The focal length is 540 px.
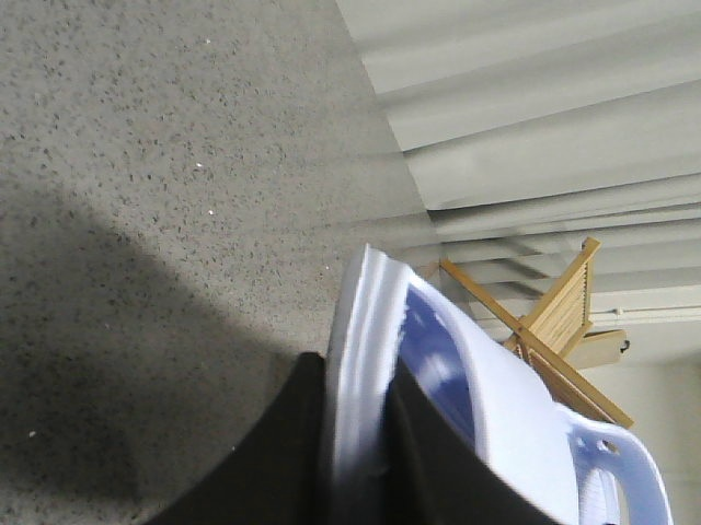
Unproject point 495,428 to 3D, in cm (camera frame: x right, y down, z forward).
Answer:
(3.6, 4.7, 13.7)

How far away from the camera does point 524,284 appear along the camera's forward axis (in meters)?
1.225

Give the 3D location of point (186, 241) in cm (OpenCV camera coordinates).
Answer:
(-8.7, 0.0, 28.7)

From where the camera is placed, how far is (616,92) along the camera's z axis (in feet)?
2.220

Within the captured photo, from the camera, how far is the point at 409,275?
4.37 inches

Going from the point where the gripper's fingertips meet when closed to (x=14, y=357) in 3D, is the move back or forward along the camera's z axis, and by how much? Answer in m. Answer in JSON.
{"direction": "forward", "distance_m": 0.073}

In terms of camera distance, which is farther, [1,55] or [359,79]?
[359,79]

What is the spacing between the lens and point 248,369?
1.092 ft

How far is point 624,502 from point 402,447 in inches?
7.60

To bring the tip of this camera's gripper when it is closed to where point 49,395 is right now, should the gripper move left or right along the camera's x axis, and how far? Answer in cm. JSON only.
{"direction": "left", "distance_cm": 11.1}

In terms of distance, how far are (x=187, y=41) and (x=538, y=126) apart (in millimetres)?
585

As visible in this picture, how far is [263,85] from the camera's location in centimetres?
39.1

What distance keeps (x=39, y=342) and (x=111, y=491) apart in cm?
7.2

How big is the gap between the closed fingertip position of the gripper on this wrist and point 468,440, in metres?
0.048

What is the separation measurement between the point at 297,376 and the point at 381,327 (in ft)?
0.059

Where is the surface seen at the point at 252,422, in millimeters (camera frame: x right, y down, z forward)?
(-60, 112, 332)

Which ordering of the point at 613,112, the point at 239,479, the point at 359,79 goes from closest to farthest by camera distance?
the point at 239,479
the point at 359,79
the point at 613,112

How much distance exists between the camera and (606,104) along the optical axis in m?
0.728

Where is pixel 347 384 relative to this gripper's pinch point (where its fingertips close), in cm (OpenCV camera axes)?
(0.0, -0.8, -2.3)

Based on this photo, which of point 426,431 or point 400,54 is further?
point 400,54

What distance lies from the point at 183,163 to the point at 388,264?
212 millimetres

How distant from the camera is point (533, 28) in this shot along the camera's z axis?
59.6cm

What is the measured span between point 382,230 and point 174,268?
40.6 cm

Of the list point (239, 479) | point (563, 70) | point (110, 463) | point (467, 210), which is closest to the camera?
point (239, 479)

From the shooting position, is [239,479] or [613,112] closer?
[239,479]

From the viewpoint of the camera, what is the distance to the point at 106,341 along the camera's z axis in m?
0.229

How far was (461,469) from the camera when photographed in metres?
0.074
